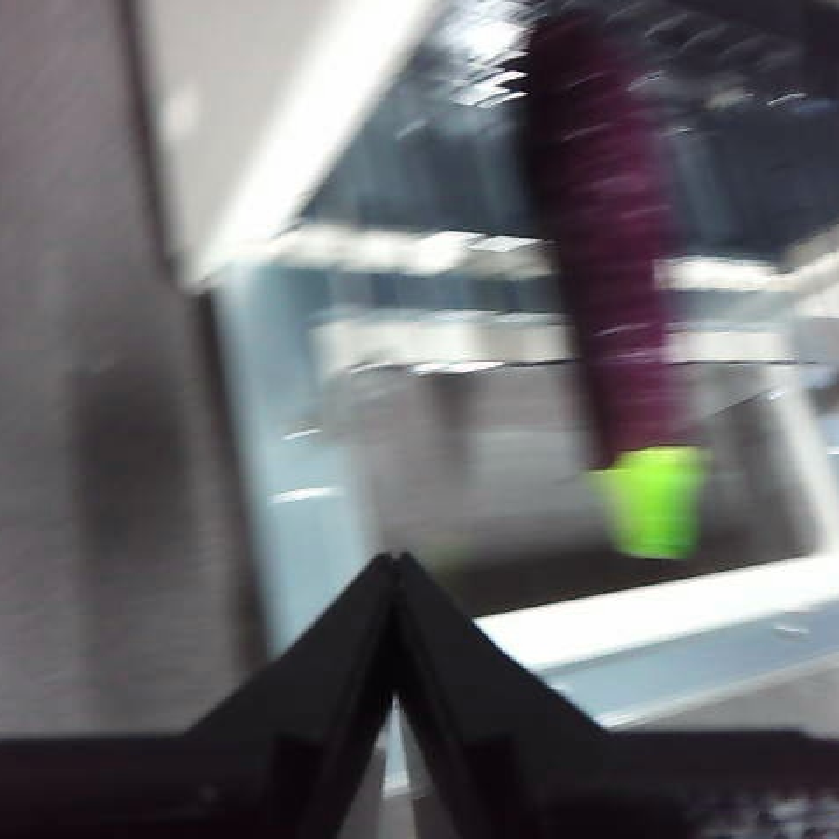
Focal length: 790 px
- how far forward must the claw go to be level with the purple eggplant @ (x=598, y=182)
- roughly 6.0 inches
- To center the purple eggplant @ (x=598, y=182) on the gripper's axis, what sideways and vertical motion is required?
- 2.5 inches right, 2.1 inches up
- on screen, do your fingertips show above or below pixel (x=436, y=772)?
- above
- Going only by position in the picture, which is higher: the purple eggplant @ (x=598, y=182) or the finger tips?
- the purple eggplant @ (x=598, y=182)
